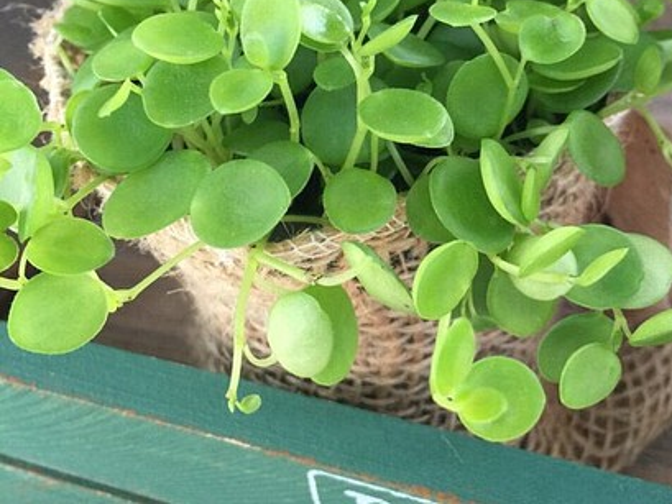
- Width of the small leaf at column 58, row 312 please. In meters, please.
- roughly 0.017 meters
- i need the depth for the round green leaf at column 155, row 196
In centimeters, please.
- Roughly 26.7 centimeters from the viewpoint.
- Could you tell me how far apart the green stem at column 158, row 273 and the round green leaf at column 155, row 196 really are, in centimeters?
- About 1.3 centimeters apart.
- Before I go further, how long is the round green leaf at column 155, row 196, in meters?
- Roughly 0.021 meters.
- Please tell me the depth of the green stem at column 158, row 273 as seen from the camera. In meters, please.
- Roughly 0.267 meters from the viewpoint.
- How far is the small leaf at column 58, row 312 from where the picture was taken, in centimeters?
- It's roughly 25.4 centimeters from the lens.
